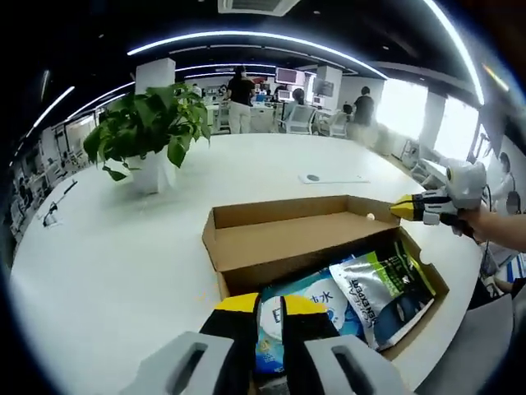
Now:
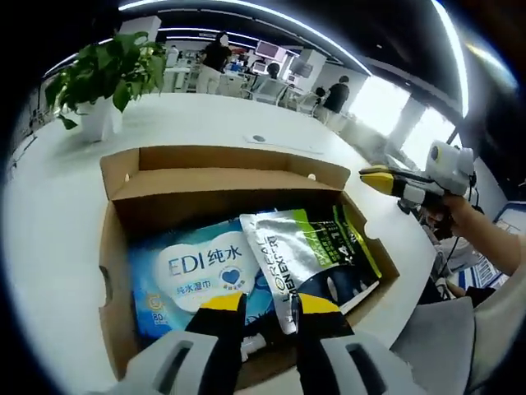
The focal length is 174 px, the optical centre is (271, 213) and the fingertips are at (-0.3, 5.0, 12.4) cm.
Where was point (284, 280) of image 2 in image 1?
[367, 312]
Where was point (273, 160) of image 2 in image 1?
[334, 204]
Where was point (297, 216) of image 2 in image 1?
[370, 258]
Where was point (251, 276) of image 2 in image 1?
[342, 313]
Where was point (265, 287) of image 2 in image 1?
[353, 319]
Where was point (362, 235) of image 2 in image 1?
[418, 263]
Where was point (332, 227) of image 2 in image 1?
[396, 261]
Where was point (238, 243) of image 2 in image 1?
[329, 288]
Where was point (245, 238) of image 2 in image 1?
[335, 284]
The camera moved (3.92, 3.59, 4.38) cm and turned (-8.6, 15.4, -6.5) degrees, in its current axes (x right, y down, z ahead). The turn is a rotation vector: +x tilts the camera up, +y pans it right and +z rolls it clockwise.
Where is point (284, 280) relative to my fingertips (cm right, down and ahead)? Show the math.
Match in image 1: (367, 312)
Lens distortion: too large to triangulate
Estimated depth ~ 13.9 cm
Right of the camera ~ 1.1 cm
Down from the camera ~ 5.6 cm
From the fingertips = (right, down, depth) - fingertips = (1.1, 5.6, 13.9) - (-0.3, 5.0, 12.4) = (1.4, 0.6, 1.5) cm
Is that point where the fingertips would close? maybe
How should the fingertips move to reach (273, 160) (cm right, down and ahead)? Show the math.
Match in image 1: (334, 204)
Lens distortion: too large to triangulate
Estimated depth ~ 33.7 cm
Right of the camera ~ 0.4 cm
Down from the camera ~ -10.8 cm
From the fingertips = (right, down, depth) - fingertips = (0.4, -10.8, 33.7) - (-0.3, 5.0, 12.4) = (0.7, -15.8, 21.3) cm
Is that point where the fingertips would close? no
